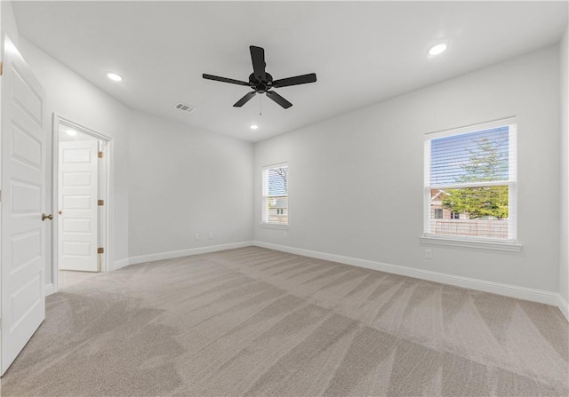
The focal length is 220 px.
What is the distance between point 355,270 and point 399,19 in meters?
3.29

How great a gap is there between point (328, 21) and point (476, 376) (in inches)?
117

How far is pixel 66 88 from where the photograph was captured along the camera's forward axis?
2.83m

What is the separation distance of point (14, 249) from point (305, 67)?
3158 mm

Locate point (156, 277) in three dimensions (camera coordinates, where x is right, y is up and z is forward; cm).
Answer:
(-189, -116, 329)

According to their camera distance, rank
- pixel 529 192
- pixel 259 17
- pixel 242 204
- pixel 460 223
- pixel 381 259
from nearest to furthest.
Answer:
pixel 259 17 → pixel 529 192 → pixel 460 223 → pixel 381 259 → pixel 242 204

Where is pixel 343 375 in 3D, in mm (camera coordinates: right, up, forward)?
(371, -1112, 1407)

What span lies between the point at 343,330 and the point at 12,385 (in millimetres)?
2170

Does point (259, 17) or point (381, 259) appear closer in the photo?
point (259, 17)

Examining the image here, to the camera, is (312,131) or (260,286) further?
(312,131)

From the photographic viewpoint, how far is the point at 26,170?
1.74 metres

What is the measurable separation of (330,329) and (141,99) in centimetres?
424

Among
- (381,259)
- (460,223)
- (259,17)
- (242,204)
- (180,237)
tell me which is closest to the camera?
(259,17)

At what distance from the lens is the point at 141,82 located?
10.3ft

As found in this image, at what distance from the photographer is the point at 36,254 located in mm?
1922

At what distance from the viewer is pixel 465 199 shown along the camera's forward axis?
2988mm

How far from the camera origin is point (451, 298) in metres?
2.56

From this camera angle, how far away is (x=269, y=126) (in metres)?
4.86

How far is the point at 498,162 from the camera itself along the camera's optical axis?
2.78 metres

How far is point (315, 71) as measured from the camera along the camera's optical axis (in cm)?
286

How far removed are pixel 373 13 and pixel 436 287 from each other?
320 cm

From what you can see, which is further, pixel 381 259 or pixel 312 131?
pixel 312 131

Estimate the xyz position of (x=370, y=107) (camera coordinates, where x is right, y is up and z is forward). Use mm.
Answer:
(1481, 1581, 3867)
